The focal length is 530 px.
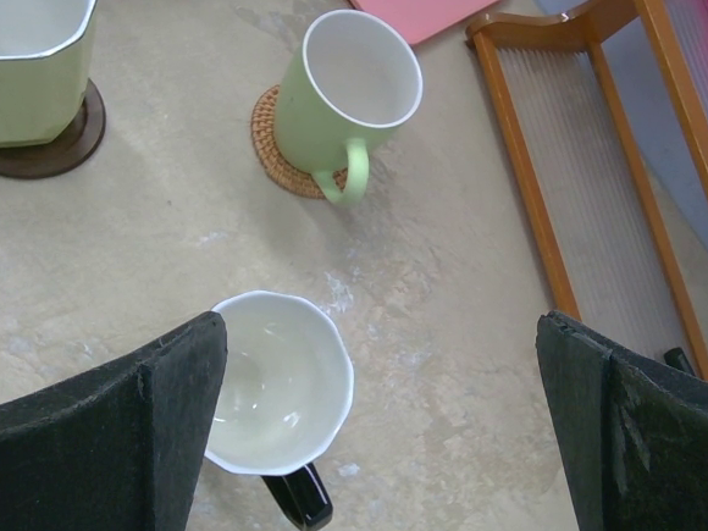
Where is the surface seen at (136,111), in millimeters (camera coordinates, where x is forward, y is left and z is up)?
(373, 149, 106)

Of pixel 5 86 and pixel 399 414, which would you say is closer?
pixel 5 86

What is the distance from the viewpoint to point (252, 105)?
16.15 inches

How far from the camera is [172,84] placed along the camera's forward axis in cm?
38.9

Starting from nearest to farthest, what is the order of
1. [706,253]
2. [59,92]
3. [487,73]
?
1. [59,92]
2. [487,73]
3. [706,253]

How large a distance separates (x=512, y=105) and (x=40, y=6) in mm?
381

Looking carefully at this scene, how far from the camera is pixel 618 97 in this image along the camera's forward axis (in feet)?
1.893

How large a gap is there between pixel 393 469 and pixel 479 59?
15.25 inches

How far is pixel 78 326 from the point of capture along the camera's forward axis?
32.7 cm

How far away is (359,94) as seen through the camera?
376 millimetres

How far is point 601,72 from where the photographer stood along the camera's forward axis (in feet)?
1.905

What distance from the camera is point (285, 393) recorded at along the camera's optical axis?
315mm

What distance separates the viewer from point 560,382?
0.127 meters

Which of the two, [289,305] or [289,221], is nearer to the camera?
[289,305]

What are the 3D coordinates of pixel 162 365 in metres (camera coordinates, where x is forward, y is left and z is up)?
(0.109, 0.038, -0.020)

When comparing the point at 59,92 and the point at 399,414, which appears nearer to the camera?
the point at 59,92

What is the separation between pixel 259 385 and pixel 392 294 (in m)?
0.131

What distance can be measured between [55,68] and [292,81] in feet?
0.419

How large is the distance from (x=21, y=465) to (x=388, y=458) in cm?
34.2

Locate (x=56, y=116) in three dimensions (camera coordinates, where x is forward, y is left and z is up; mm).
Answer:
(297, 161, 81)

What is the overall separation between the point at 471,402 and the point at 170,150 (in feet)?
0.972

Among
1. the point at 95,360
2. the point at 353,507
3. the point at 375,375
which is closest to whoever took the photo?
the point at 95,360

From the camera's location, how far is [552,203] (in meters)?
0.514
